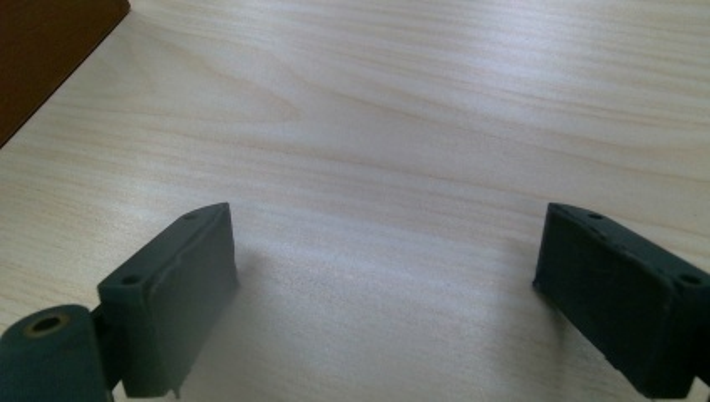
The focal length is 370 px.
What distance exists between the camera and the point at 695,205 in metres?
0.113

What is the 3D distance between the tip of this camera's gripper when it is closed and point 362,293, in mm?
24

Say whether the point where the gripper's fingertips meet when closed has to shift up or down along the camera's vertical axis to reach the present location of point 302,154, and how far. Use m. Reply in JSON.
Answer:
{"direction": "up", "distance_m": 0.022}

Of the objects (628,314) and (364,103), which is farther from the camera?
(364,103)

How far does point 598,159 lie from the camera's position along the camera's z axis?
12.0cm

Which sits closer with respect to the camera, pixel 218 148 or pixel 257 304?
pixel 257 304

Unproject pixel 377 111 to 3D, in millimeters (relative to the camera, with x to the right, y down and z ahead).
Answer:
(8, -32, 130)

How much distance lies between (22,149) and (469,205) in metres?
0.149

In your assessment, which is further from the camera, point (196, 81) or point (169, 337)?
point (196, 81)

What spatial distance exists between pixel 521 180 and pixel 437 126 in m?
0.033

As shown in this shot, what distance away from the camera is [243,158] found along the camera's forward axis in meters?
0.121

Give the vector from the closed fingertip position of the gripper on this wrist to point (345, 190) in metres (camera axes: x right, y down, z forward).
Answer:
(-0.012, -0.010, 0.003)

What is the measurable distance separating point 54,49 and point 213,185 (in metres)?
0.081

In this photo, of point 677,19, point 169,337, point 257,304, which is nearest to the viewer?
point 169,337

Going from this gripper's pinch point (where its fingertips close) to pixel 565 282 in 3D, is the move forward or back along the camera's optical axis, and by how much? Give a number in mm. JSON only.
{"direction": "back", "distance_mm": 32}

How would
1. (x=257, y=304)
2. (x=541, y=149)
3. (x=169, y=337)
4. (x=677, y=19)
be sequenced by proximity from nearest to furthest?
(x=169, y=337)
(x=257, y=304)
(x=541, y=149)
(x=677, y=19)

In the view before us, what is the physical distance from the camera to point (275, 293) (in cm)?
10.0

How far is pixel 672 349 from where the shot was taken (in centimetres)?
5.7

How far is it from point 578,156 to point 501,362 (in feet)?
0.240

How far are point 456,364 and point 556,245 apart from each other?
0.039 m

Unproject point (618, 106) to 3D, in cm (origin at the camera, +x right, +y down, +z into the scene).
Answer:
(9.6, -3.4, 13.1)

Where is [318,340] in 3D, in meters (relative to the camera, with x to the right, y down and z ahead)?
(-0.009, 0.037, 0.095)

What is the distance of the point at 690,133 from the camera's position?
0.411 feet

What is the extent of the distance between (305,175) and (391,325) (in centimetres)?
5.3

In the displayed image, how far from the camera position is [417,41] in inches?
5.76

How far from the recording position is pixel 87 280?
0.101m

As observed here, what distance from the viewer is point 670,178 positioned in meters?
0.117
